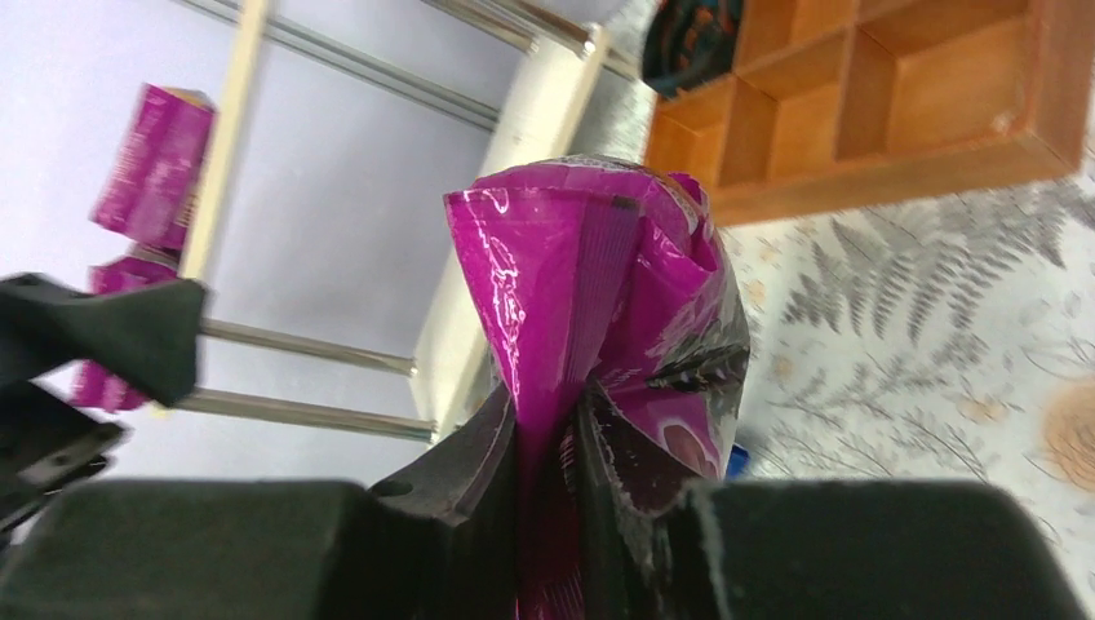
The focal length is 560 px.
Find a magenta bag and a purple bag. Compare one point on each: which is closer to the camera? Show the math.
Magenta bag: at (598, 274), depth ~ 11.0 cm
Purple bag: at (142, 207), depth ~ 47.9 cm
Compare the depths: 11.0 < 47.9
Closer to the camera: magenta bag
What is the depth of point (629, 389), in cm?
13.7
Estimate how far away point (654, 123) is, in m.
0.445
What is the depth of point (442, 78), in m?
0.891
